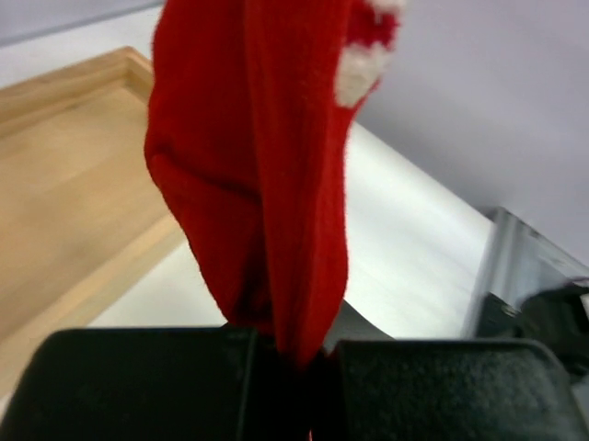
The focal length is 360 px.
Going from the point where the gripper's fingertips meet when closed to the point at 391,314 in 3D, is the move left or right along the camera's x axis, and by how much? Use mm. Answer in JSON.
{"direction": "right", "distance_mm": 114}

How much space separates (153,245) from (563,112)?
23.26 inches

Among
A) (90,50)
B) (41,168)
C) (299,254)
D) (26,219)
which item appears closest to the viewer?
(299,254)

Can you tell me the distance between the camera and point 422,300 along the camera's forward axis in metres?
0.475

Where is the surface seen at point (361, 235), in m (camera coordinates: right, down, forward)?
(0.086, 0.020, 0.501)

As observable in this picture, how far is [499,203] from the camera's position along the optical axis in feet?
2.156

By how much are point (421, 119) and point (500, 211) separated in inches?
8.71

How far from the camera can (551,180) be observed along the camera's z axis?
23.23 inches

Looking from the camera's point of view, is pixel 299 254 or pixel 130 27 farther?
pixel 130 27

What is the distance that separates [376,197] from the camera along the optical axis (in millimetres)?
556

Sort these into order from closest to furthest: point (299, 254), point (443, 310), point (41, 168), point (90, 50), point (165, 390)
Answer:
point (165, 390) → point (299, 254) → point (41, 168) → point (443, 310) → point (90, 50)

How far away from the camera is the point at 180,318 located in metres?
0.354

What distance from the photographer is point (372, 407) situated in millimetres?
30

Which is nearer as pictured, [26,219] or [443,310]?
[26,219]

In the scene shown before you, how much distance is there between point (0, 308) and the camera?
0.994ft

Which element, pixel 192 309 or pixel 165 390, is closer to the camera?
pixel 165 390

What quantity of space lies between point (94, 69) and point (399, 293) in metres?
0.474

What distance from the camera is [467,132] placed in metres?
0.611

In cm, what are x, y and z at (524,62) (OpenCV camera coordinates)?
(32.5, -23.0, 51.3)

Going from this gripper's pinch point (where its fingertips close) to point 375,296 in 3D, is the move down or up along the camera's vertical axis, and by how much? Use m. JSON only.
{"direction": "down", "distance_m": 0.076}

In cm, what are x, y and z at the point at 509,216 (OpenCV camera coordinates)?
(38.4, -0.9, 65.1)

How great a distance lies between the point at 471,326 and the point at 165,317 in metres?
0.383

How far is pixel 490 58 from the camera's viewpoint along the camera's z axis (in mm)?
531

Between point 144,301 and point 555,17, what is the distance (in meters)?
0.613

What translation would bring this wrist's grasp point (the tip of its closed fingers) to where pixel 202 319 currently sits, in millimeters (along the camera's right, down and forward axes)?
(-98, 80, 212)

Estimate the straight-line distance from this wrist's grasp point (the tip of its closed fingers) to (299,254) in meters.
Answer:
0.079

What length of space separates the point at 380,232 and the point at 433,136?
0.801 ft
